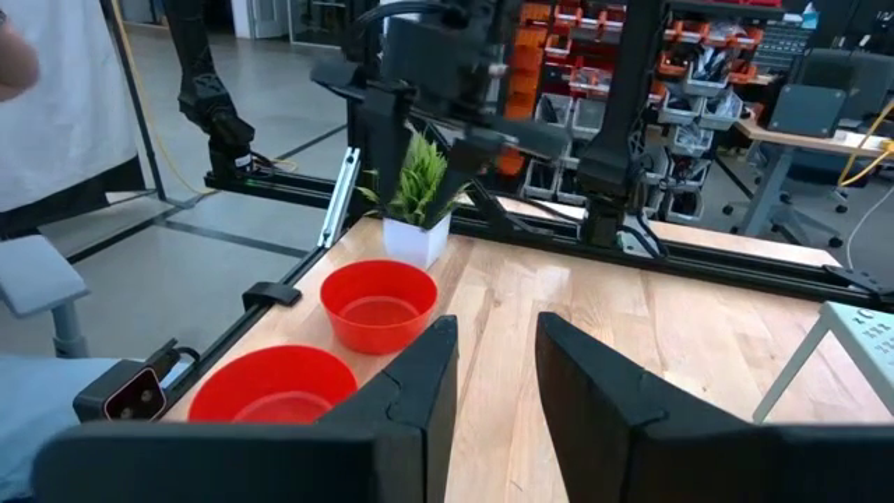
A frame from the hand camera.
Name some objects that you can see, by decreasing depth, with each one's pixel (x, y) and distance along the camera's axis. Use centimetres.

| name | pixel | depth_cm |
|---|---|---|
| wooden desk | [759, 214] | 241.0 |
| gray chair | [810, 173] | 231.1 |
| clear plastic bin | [692, 214] | 215.8 |
| clear plastic bin | [668, 115] | 191.7 |
| clear plastic bin | [706, 139] | 191.3 |
| clear plastic bin | [720, 122] | 186.2 |
| clear plastic bin | [690, 85] | 181.9 |
| gray chair | [35, 278] | 74.1 |
| red bowl | [377, 306] | 51.2 |
| wooden desk | [725, 347] | 50.0 |
| red bowl | [299, 384] | 38.6 |

